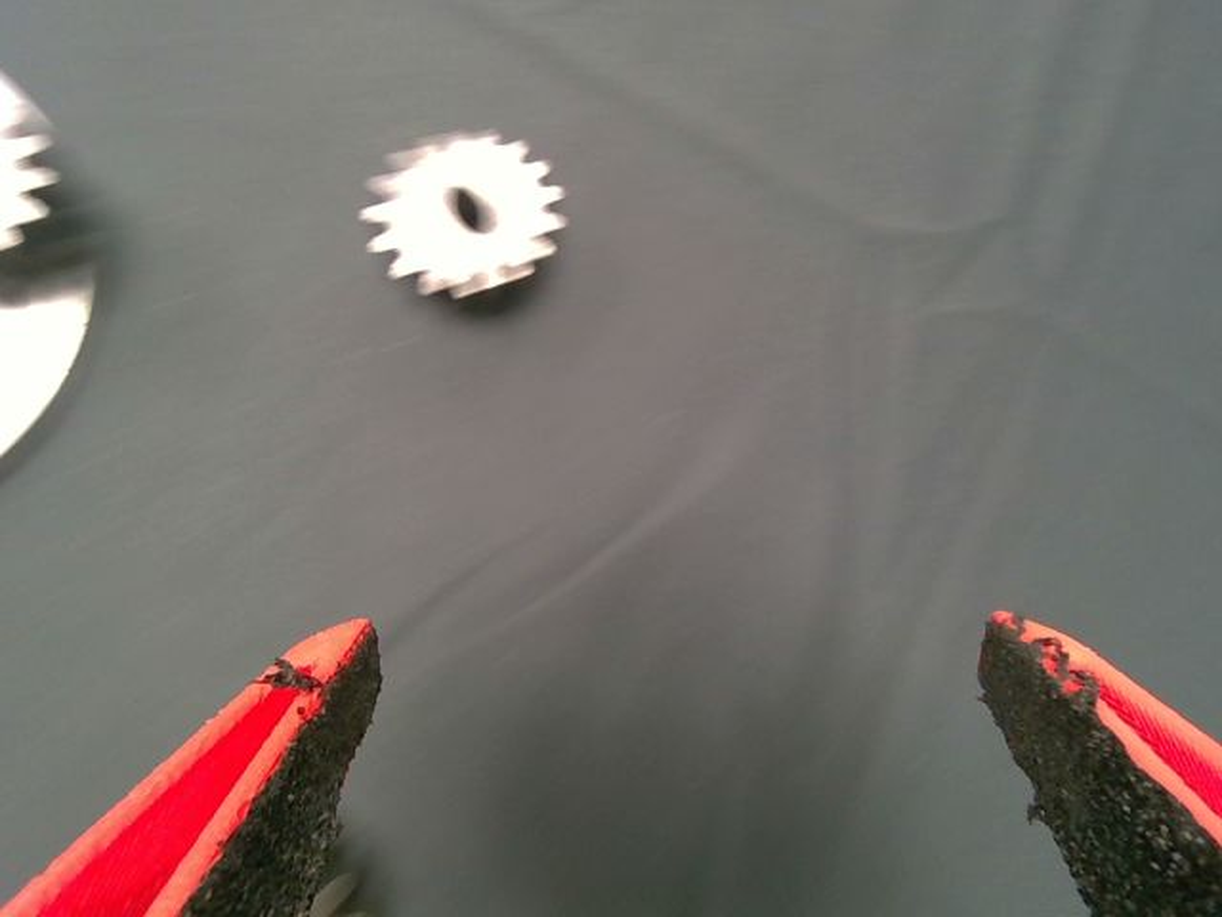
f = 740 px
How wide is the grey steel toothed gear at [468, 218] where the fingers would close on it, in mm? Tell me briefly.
About 54 millimeters across.
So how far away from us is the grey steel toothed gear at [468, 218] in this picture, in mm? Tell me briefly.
Approximately 212 millimeters.
